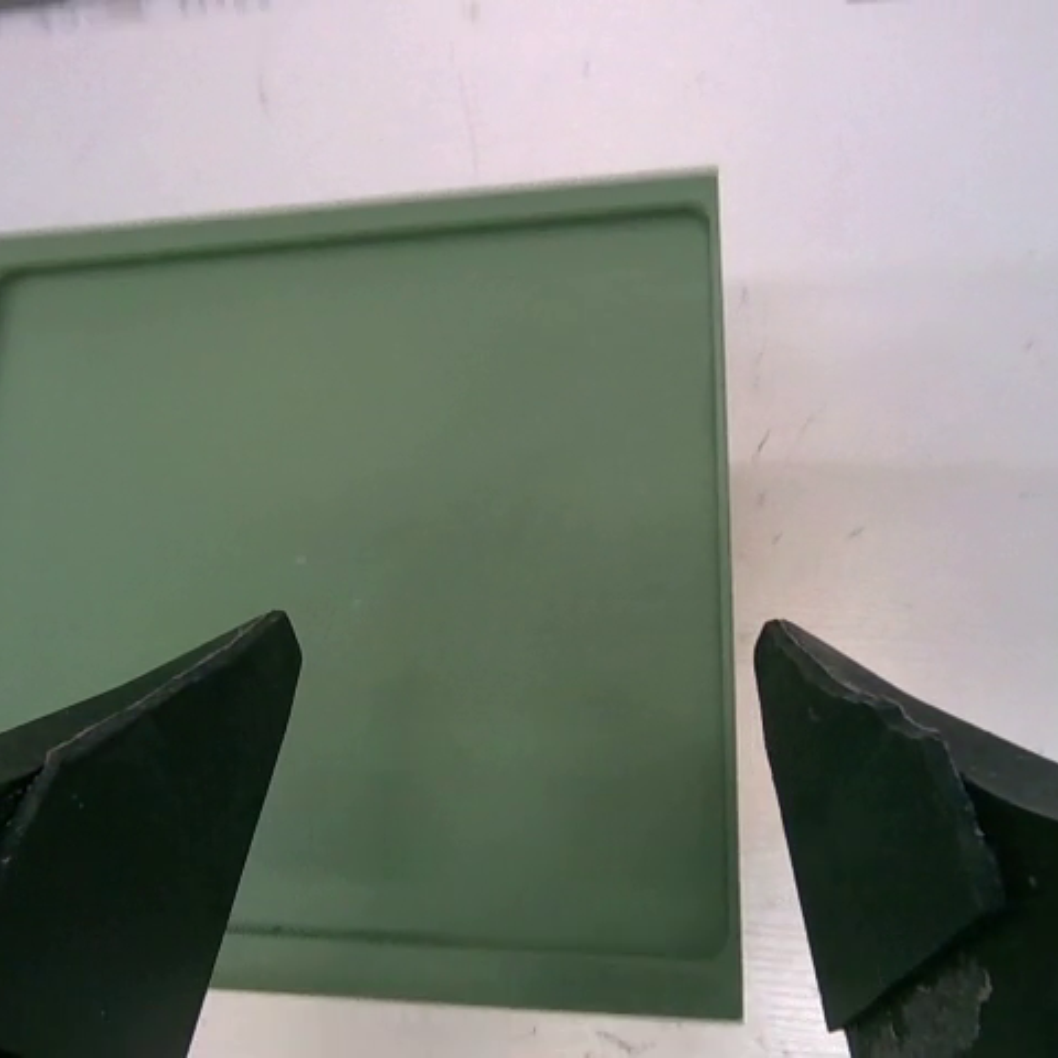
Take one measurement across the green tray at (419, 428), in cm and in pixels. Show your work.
True size ≈ 18.1 cm
Edge pixels: (297, 213), (320, 990)
Apparent size = sqrt((320 - 297)^2 + (990 - 213)^2) = 777 px
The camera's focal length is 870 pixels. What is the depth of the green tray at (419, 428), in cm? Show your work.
Distance from the camera = focal length * true size / apparent size = 870 * 18.1 / 777 = 20.3 cm
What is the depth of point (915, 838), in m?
0.085
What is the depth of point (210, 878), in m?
0.115
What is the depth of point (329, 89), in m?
0.504
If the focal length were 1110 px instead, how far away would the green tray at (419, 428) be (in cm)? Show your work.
Distance from the camera = focal length * true size / apparent size = 1110 * 18.1 / 777 = 25.9 cm
